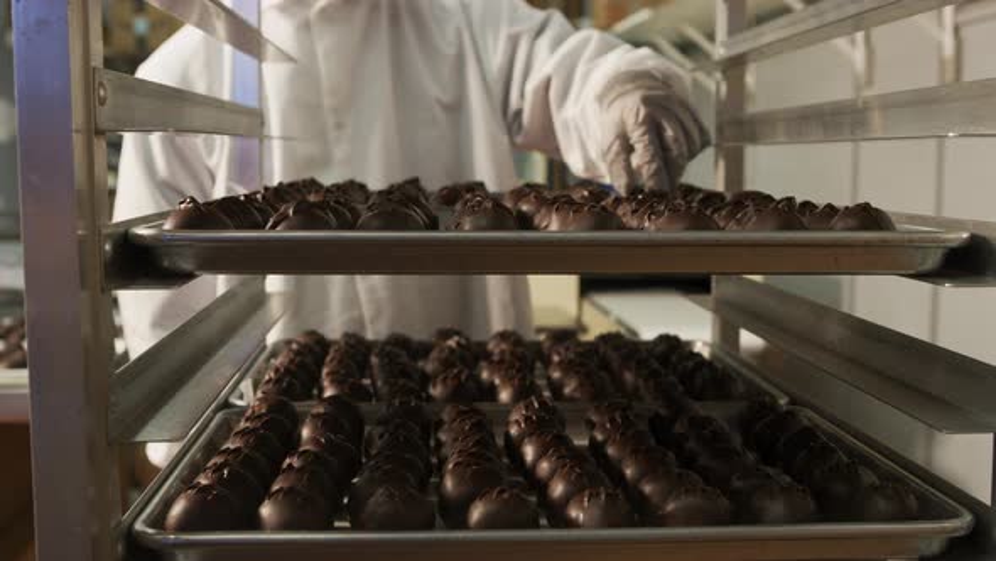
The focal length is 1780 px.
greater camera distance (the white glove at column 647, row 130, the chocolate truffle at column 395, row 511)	white glove
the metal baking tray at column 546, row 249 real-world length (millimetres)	466
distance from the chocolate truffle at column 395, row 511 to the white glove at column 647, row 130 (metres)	0.56
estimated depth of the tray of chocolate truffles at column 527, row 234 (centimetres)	98
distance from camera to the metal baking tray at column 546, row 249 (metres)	0.99
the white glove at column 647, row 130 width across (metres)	0.10
